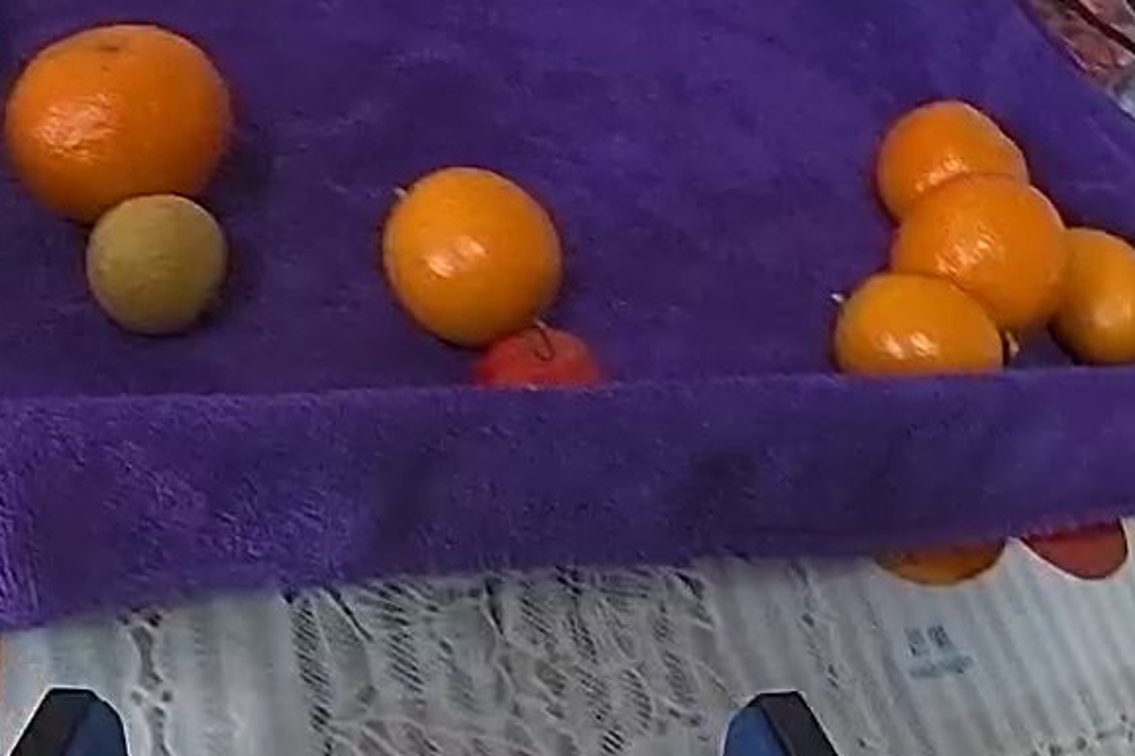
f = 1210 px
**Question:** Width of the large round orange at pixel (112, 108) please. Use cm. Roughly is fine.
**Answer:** 4 centimeters.

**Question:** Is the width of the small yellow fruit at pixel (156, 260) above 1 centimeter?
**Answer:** Yep.

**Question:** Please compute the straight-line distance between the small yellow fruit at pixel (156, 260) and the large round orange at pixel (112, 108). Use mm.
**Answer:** 31 millimeters.

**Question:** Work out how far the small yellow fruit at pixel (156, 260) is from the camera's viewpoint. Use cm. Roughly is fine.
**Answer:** 20 centimeters.

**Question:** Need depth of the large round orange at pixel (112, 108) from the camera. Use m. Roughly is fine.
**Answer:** 0.21 meters.

